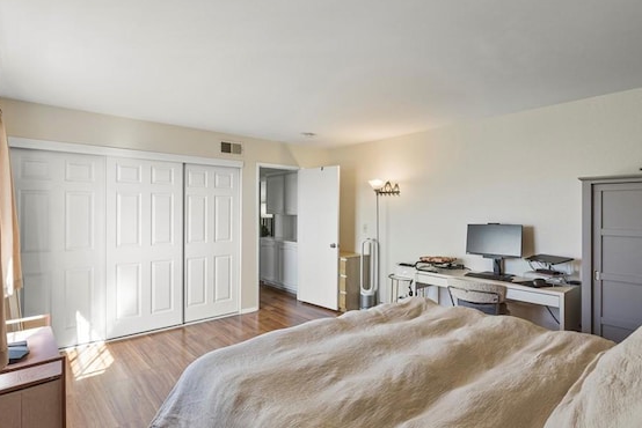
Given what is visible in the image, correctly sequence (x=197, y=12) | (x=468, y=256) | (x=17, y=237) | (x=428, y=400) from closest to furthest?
1. (x=428, y=400)
2. (x=197, y=12)
3. (x=17, y=237)
4. (x=468, y=256)

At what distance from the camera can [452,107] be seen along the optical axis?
334 cm

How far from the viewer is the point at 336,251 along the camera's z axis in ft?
15.5

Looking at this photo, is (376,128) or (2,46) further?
(376,128)

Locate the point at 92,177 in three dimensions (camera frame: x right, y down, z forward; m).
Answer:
(-2.33, -0.37, 3.54)

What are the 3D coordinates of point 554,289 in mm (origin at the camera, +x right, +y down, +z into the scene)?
(1905, 618, 2874)

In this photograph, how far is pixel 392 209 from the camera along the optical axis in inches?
184

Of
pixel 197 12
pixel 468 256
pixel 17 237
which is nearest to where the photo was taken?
pixel 197 12

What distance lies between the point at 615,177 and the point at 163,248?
4.26 m

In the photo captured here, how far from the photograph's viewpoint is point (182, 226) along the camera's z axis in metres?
4.11

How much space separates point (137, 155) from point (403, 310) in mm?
3194

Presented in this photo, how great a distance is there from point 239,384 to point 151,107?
292 cm

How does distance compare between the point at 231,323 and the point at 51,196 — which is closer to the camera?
the point at 51,196

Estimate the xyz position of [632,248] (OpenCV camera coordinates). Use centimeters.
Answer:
(228, 25, 259)

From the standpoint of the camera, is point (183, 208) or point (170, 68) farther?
point (183, 208)

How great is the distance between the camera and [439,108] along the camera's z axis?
133 inches

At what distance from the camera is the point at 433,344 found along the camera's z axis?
1.69m

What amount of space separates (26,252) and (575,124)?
16.9 ft

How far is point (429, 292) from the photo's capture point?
4.30 meters

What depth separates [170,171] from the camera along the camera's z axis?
402 cm

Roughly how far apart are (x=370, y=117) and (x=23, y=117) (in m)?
3.28

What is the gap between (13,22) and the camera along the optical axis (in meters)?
1.86

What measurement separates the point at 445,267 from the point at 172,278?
10.2 ft
